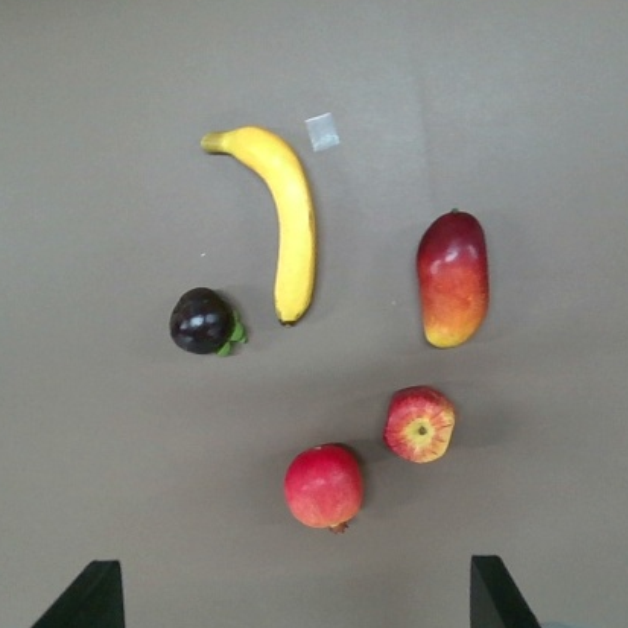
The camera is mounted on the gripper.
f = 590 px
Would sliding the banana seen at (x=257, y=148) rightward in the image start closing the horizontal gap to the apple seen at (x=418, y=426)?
yes

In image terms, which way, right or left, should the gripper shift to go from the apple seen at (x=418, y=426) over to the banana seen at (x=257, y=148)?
left

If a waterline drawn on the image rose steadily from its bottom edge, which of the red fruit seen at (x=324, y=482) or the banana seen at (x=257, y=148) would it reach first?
the red fruit

